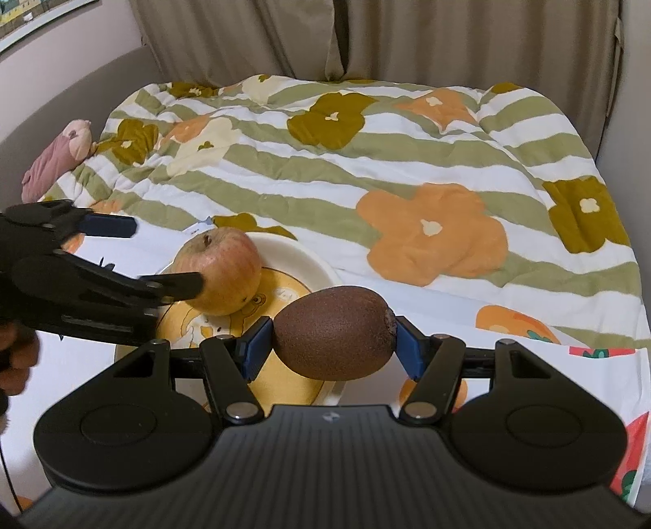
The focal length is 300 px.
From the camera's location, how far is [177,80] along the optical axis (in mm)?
1338

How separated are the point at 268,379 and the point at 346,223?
0.38m

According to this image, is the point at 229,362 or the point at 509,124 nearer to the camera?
the point at 229,362

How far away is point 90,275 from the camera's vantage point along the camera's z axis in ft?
0.39

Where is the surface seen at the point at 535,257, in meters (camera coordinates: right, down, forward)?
(0.350, 0.013, 0.429)

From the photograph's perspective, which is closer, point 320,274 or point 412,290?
point 320,274

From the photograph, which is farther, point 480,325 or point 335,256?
point 335,256

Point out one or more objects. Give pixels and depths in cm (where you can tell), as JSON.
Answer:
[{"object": "white fruit-print cloth", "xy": [529, 325], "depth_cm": 22.0}, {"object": "brown kiwi", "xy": [334, 332], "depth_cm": 11.9}, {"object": "striped flower quilt", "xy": [366, 171], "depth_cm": 64.4}, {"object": "apple", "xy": [221, 270], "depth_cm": 20.6}, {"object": "plate", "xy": [313, 260], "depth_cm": 23.5}, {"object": "pink soft toy", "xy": [56, 156]}]

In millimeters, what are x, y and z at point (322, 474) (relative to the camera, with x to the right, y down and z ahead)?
(-1, 37, 40)

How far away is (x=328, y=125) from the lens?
0.77 m

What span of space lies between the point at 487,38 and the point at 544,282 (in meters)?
0.89

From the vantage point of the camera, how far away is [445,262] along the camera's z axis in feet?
1.53

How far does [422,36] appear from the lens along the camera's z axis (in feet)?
2.78

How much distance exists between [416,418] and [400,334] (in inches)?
2.67

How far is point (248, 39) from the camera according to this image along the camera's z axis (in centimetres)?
103.1

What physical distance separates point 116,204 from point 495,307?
996 mm

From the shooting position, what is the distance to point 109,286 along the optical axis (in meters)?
0.12

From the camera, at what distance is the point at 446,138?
0.64 metres
